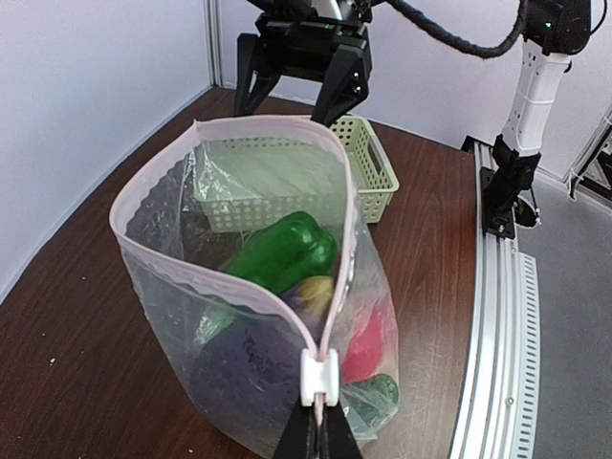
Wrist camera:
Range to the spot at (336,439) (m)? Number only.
0.066

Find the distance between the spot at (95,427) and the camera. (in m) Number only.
0.285

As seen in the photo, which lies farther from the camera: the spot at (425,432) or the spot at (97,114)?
spot at (97,114)

